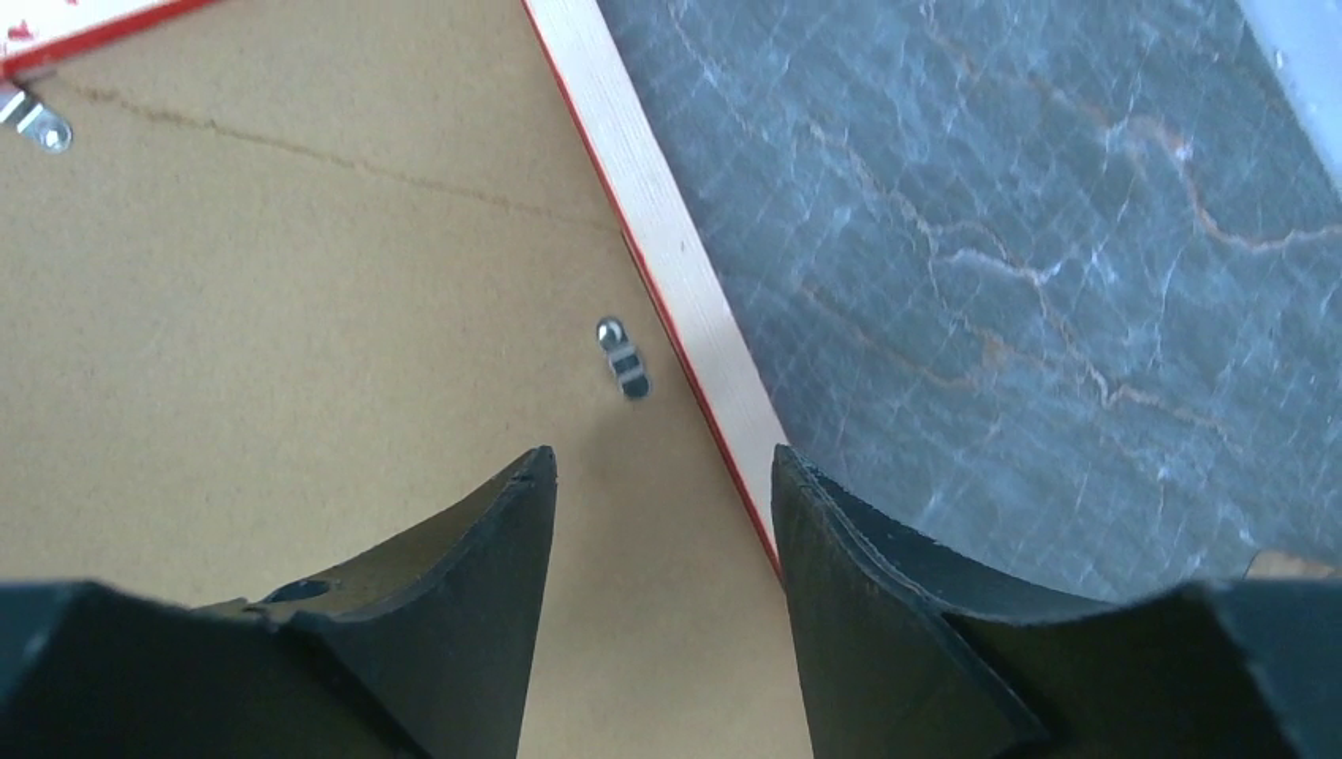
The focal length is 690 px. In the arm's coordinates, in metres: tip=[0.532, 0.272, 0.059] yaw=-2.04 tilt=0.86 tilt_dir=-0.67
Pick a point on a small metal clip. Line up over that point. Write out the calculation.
Small metal clip: at (613, 339)
Going straight down, the gripper lands at: (633, 439)
Gap right in the picture ~ -0.005 m
Gap up in the picture ~ 0.028 m
Picture right, in the arm's axes = (cos(yaw), sin(yaw)) = (cos(-2.04), sin(-2.04)) = (-0.452, -0.892)
Picture up, in the arm's axes = (-sin(yaw), cos(yaw)) = (0.892, -0.452)
Move = gap right * picture right + gap up * picture up = -0.005 * (-0.452, -0.892) + 0.028 * (0.892, -0.452) = (0.027, -0.008) m
Goal = tip + move = (0.532, 0.272) + (0.027, -0.008) = (0.559, 0.264) m
Distance to move = sqrt(0.027**2 + (-0.008)**2) = 0.028 m
Already lined up (within 0.02 m)? 0.028 >= 0.02, so no
